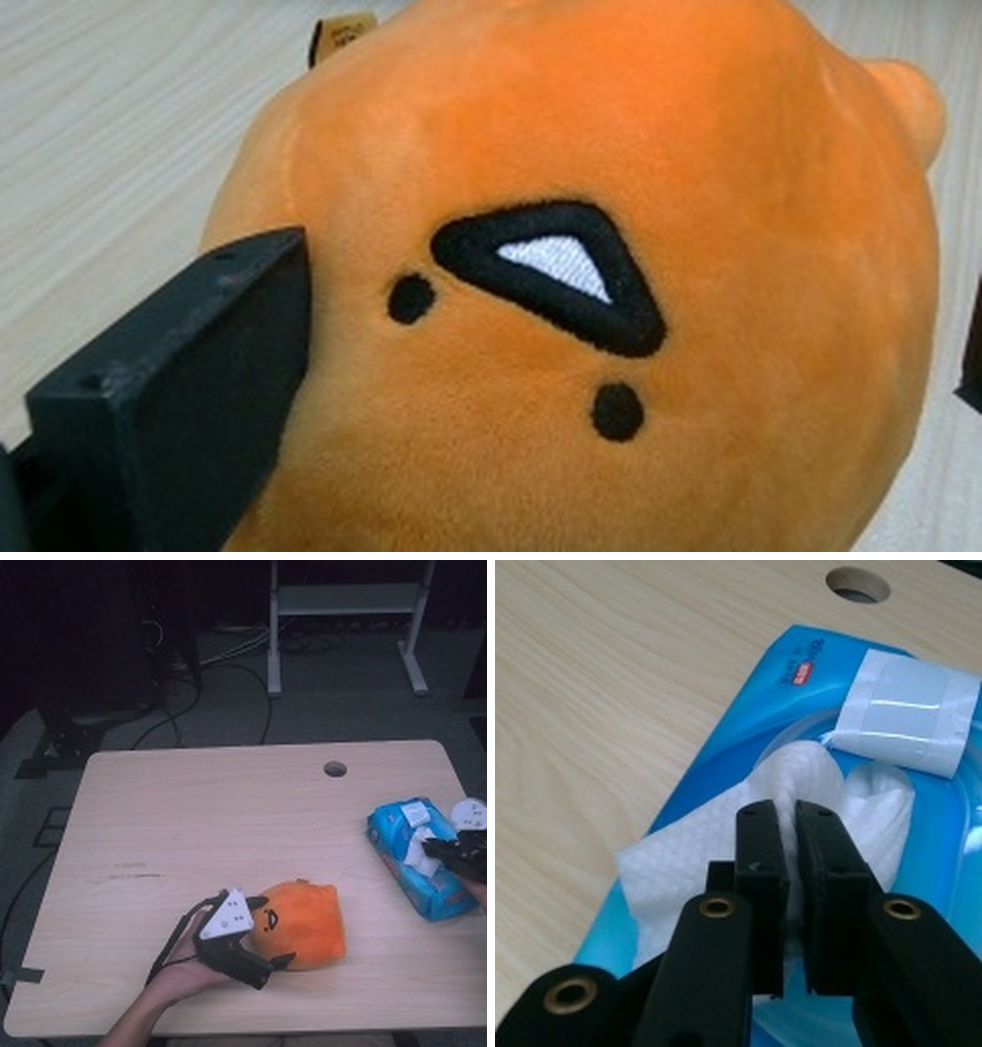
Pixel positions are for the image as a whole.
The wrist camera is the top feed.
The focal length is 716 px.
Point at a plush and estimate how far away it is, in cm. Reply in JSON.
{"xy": [622, 146], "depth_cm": 7.9}
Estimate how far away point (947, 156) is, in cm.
24.2
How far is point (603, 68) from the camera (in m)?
0.082
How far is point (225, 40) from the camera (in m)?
0.297
